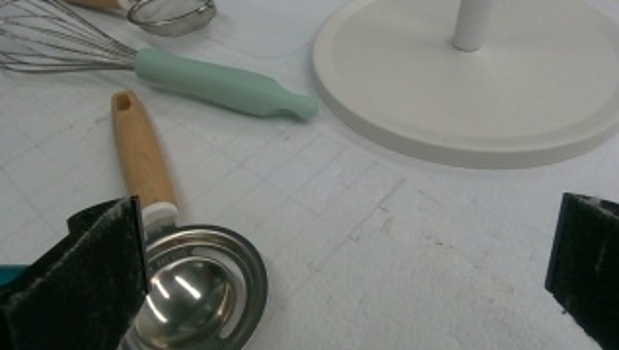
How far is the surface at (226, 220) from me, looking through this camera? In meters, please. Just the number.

0.212

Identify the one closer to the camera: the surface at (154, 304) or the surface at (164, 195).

surface at (154, 304)

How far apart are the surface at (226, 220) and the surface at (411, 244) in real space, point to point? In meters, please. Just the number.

0.091

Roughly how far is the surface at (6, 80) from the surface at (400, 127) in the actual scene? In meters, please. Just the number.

0.298

